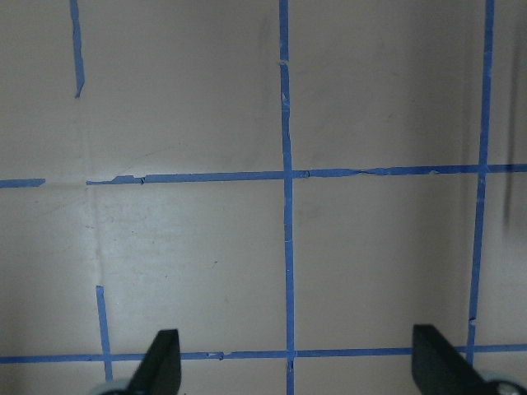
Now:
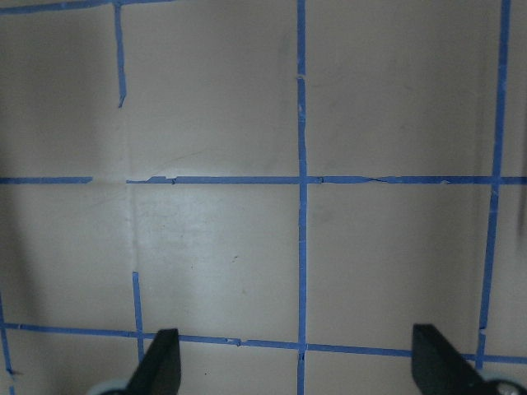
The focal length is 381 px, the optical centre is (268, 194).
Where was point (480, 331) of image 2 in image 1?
[470, 322]
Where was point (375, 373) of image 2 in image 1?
[368, 375]
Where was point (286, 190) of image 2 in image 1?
[270, 186]
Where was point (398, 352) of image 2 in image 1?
[390, 351]
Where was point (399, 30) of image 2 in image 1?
[385, 14]
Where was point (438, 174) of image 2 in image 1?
[426, 164]
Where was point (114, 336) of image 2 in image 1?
[75, 360]
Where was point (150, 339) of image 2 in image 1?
[119, 361]
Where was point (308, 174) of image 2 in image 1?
[293, 169]
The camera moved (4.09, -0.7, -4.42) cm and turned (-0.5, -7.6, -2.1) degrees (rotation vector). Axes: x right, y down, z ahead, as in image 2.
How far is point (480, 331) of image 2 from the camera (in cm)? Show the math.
Match in image 1: (470, 322)
Lens distortion: small
With the camera's turn undone = (470, 322) rotated by (0.5, 7.6, 2.1) degrees = (534, 338)
Parallax in x = 534 - 480 = 54 px
Pixels from centre = 534 - 268 = 266 px
Depth = (focal length * move right - pixels from centre * move ahead) / parallax = (381 * 4.09 - 266 * (-4.42)) / 54 = (1558.29 - (-1175.72)) / 54 = 2734.01 / 54 = 50.6 cm
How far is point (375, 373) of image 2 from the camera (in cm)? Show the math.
Match in image 1: (368, 375)
Lens distortion: small
With the camera's turn undone = (368, 375) rotated by (0.5, 7.6, 2.1) degrees = (417, 383)
Parallax in x = 417 - 375 = 42 px
Pixels from centre = 417 - 268 = 149 px
Depth = (focal length * move right - pixels from centre * move ahead) / parallax = (381 * 4.09 - 149 * (-4.42)) / 42 = (1558.29 - (-658.58)) / 42 = 2216.87 / 42 = 52.8 cm
